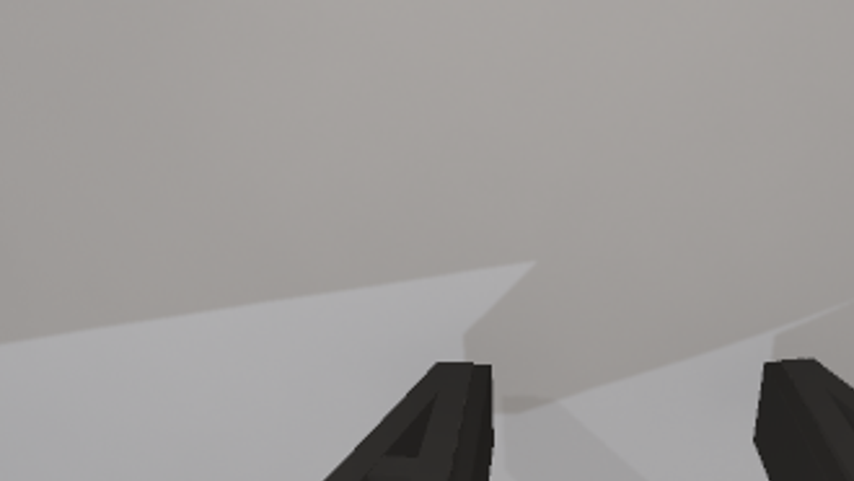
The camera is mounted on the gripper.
sideways alignment to the spot at pixel column 71, row 435 (cm)	left 10
offset from gripper axis to the spot at pixel column 273, row 1 (cm)	left 5, then up 5
the spot at pixel column 229, row 205 lateral displacement from the gripper axis (cm)	left 6
